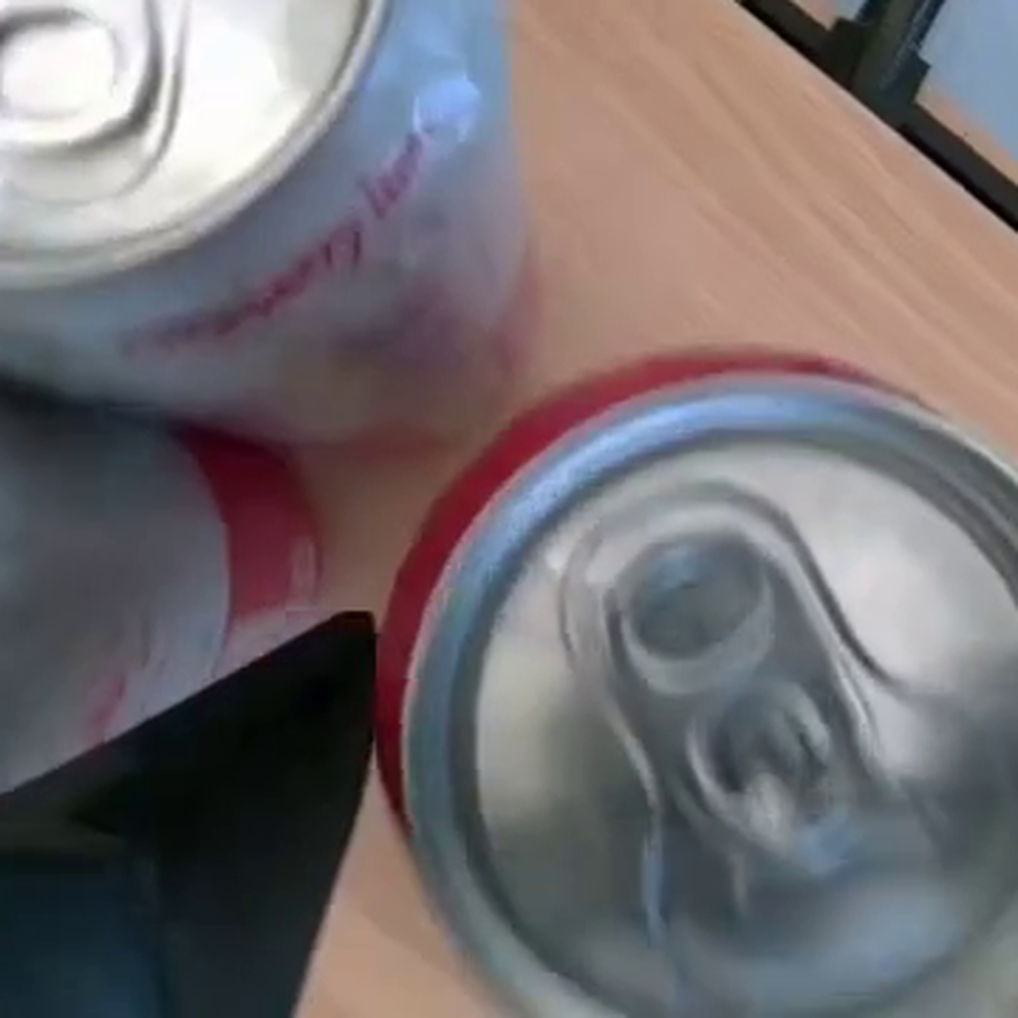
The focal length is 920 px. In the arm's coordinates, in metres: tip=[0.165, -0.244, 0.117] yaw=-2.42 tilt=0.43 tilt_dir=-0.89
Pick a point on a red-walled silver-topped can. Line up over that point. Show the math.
Red-walled silver-topped can: at (759, 705)
Spot straight below the gripper: (684, 664)
Gap right in the image ≈ 0.001 m
Gap up in the image ≈ 0.002 m
Image right, in the arm's axes = (cos(yaw), sin(yaw)) = (cos(-2.42), sin(-2.42)) = (-0.751, -0.661)
Image up, in the arm's axes = (-sin(yaw), cos(yaw)) = (0.661, -0.751)
Move = gap right · image right + gap up · image up = 0.001 · (-0.751, -0.661) + 0.002 · (0.661, -0.751) = (0.001, -0.002) m
New position = tip + move = (0.165, -0.244) + (0.001, -0.002) = (0.166, -0.246) m
Length of the move = √(0.001² + (-0.002)²) = 0.002 m
Lined up already (within 0.02 m)? 0.002 < 0.02, so yes
